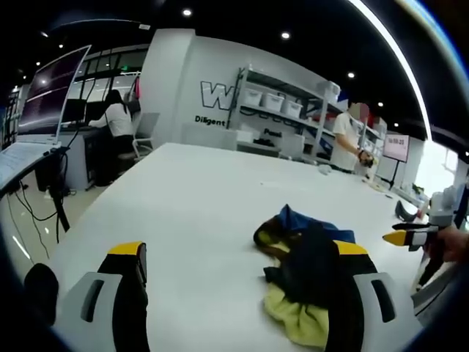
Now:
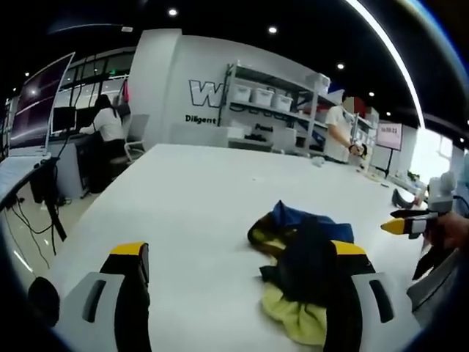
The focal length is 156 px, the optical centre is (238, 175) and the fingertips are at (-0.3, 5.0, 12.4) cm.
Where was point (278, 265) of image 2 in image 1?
[282, 266]
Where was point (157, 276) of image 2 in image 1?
[158, 272]
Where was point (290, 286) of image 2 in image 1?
[293, 286]
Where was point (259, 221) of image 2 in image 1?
[266, 223]
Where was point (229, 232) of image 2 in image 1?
[234, 233]
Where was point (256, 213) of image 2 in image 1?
[262, 217]
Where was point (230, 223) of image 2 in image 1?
[236, 224]
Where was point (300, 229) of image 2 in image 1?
[304, 233]
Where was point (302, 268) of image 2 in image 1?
[305, 270]
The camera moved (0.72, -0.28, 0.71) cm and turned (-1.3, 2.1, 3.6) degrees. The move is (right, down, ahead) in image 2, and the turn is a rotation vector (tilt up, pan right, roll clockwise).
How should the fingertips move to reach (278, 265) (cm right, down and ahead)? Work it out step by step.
In image 1: (282, 266)
Lens distortion: too large to triangulate
Estimated depth: about 19.1 cm
Right of the camera: about 5.8 cm
Down from the camera: about 12.7 cm
Offset = (right, down, depth) - fingertips = (5.8, 12.7, 19.1) - (-0.3, 5.0, 12.4) = (6.1, 7.7, 6.7) cm
Is that point where the fingertips would close? no
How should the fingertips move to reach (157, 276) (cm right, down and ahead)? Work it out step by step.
In image 1: (158, 272)
Lens distortion: too large to triangulate
Estimated depth: about 15.6 cm
Right of the camera: about -10.7 cm
Down from the camera: about 13.4 cm
Offset = (right, down, depth) - fingertips = (-10.7, 13.4, 15.6) - (-0.3, 5.0, 12.4) = (-10.4, 8.4, 3.2) cm
Is that point where the fingertips would close? no
